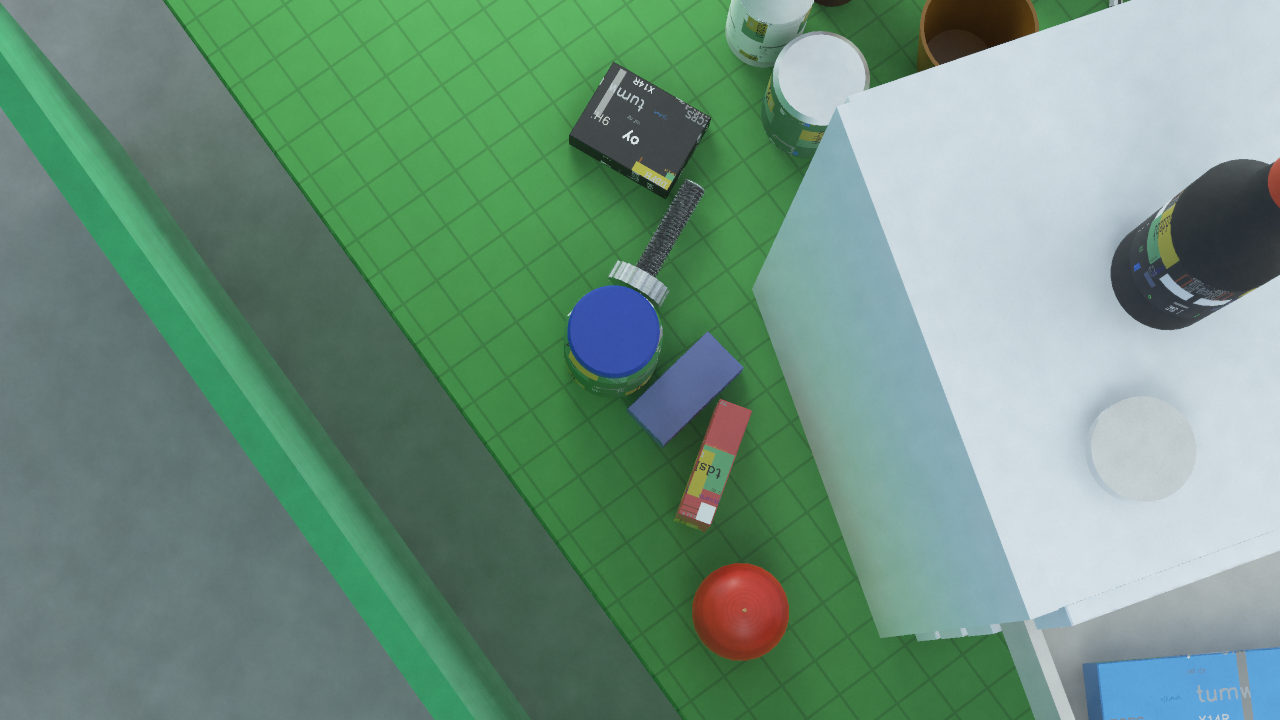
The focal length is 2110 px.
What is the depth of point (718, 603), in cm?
157.9
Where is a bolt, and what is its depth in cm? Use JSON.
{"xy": [659, 247], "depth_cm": 165.0}
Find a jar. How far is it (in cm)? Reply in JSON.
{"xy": [612, 341], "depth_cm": 156.3}
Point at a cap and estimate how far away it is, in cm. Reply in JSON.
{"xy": [1140, 450], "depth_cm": 110.6}
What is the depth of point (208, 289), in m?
1.91
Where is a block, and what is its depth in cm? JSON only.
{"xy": [685, 389], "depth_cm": 164.4}
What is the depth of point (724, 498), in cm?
165.5
